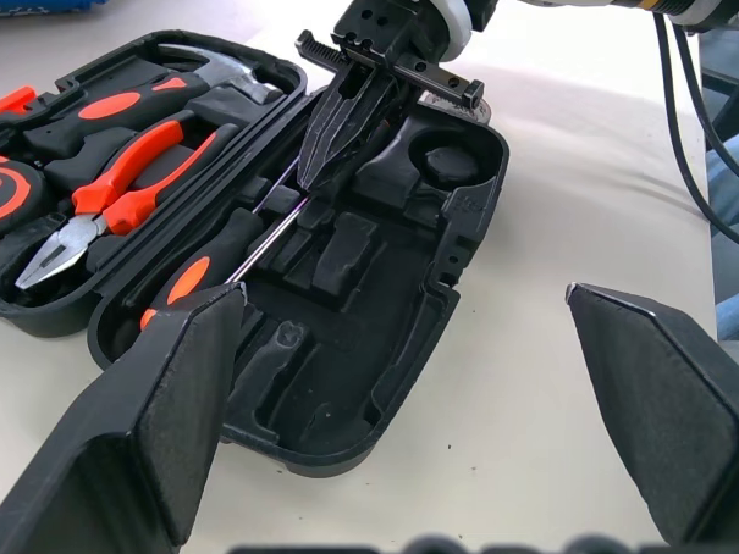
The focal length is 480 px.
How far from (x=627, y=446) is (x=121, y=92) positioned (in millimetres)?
342

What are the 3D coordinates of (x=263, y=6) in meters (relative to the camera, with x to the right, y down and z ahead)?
(-0.104, -0.267, 0.471)

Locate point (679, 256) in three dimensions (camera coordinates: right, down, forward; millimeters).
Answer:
(191, -12, 293)

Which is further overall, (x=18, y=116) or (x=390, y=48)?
(x=18, y=116)

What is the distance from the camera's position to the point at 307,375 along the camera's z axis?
219 mm

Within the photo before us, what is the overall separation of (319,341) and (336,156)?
0.10 meters

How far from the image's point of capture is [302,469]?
18.1 cm

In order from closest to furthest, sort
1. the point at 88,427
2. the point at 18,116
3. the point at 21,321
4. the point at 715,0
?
the point at 88,427 → the point at 21,321 → the point at 715,0 → the point at 18,116

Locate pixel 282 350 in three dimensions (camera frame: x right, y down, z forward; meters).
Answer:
(-0.038, 0.032, 0.211)

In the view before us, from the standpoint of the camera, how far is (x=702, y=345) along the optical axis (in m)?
0.07

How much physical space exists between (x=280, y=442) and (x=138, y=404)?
138mm

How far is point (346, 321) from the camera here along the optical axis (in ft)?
0.78

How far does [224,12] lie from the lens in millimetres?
460

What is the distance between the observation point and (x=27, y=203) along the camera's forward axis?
248 millimetres

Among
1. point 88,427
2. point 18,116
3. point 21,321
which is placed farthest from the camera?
point 18,116

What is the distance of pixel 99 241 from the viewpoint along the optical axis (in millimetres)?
240

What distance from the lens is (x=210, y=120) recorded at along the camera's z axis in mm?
309

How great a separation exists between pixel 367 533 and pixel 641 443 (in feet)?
0.47

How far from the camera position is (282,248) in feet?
0.82

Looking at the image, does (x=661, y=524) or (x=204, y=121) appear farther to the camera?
(x=204, y=121)

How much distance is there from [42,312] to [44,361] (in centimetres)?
2.9

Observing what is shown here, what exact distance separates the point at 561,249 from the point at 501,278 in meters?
0.05
